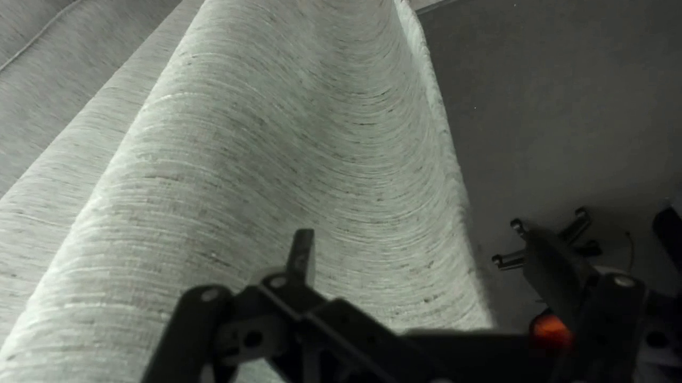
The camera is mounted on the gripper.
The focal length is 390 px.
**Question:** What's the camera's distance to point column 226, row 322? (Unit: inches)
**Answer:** Roughly 4.1 in.

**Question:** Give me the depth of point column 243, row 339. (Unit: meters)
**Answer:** Roughly 0.111 m.

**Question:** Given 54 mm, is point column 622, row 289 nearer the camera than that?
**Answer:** No.

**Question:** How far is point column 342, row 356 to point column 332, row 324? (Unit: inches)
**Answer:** ~0.3 in

